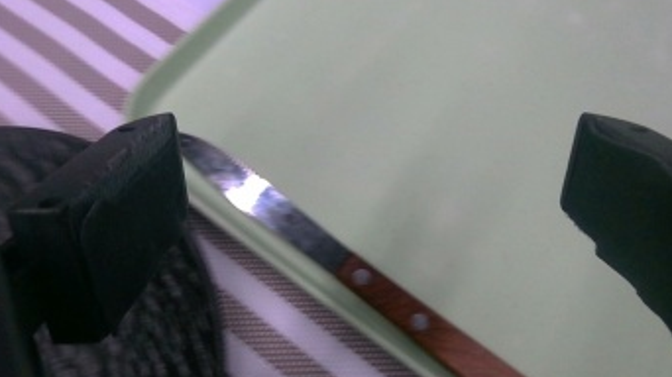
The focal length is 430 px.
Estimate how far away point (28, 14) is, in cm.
23.6
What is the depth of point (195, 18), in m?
0.237
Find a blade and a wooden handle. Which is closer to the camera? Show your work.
Blade: at (246, 189), depth ≈ 19.2 cm
Wooden handle: at (458, 352), depth ≈ 15.8 cm
Compare the depths: 15.8 < 19.2
Closer to the camera: wooden handle
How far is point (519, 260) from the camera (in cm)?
18.2
